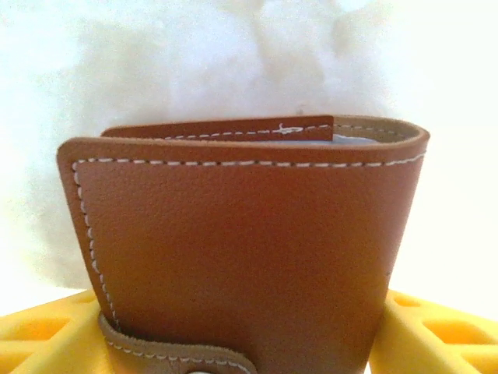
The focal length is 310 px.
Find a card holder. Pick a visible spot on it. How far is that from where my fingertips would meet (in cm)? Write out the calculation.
Where the fingertips would meet: at (246, 301), depth ≈ 9.4 cm
Card holder: at (242, 242), depth ≈ 5.9 cm
Ahead = object depth - fingertip depth = 5.9 - 9.4 = -3.5 cm
Right of the fingertips ≈ -0.1 cm
Down from the fingertips ≈ -2.4 cm
Straight-line distance = √(ahead² + right² + down²) = √((-3.5)² + (-0.1)² + (-2.4)²) = 4.2 cm
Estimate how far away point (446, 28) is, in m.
0.072
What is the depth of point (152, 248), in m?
0.061
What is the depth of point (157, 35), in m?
0.069
